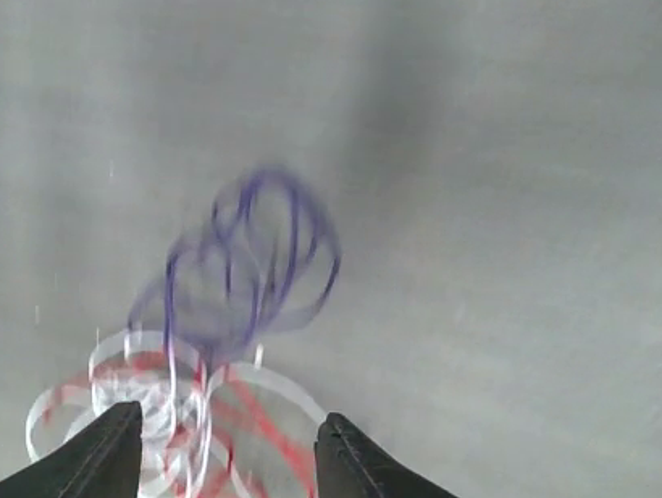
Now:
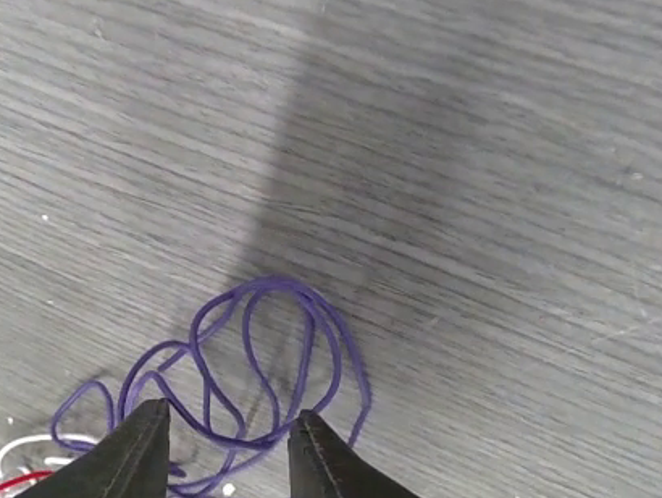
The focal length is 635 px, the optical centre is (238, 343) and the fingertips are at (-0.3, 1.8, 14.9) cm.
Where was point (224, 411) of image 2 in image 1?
[243, 286]
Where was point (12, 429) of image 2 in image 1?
[97, 340]
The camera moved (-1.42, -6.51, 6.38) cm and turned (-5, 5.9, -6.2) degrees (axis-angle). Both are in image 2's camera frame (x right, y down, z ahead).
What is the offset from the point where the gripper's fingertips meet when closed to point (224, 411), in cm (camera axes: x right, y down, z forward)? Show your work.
Same point in image 1: (243, 286)
Lens distortion: small
Without the rotation = (243, 286) rotated by (5, -5.9, 6.2) degrees = (186, 227)
Disparity in y = 227 − 411 = -184 px
Pixels from centre = 227 − 343 = -116 px
Depth = (focal length × move down − pixels from centre × move ahead) / disparity = (635 × (-6.51) − (-116) × 6.38) / (-184) = (-4133.85 − (-740.08)) / (-184) = -3393.77 / (-184) = 18.4 cm
Right of the camera = (x − centre x) × depth / focal length = (224 − 238) × 18.4 / 635 = -0.4 cm
Down from the camera = (y − centre y) × depth / focal length = (411 − 343) × 18.4 / 635 = 2.0 cm
Offset = (right, down, depth) − fingertips = (-0.4, 2.0, 18.4) − (-0.3, 1.8, 14.9) = (-0.1, 0.2, 3.5) cm
If I closed now, would that point be between the fingertips? no
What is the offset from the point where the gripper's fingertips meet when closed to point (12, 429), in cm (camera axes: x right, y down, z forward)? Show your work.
Same point in image 1: (97, 340)
Lens distortion: small
Without the rotation = (97, 340) rotated by (5, -5.9, 6.2) degrees = (30, 264)
Disparity in y = 264 − 429 = -165 px
Pixels from centre = 264 − 343 = -79 px
Depth = (focal length × move down − pixels from centre × move ahead) / disparity = (635 × (-6.51) − (-79) × 6.38) / (-165) = (-4133.85 − (-504.02)) / (-165) = -3629.83 / (-165) = 22.0 cm
Right of the camera = (x − centre x) × depth / focal length = (12 − 238) × 22.0 / 635 = -7.8 cm
Down from the camera = (y − centre y) × depth / focal length = (429 − 343) × 22.0 / 635 = 3.0 cm
Offset = (right, down, depth) − fingertips = (-7.8, 3.0, 22.0) − (-0.3, 1.8, 14.9) = (-7.5, 1.2, 7.1) cm
If I closed now, would that point be between the fingertips? no
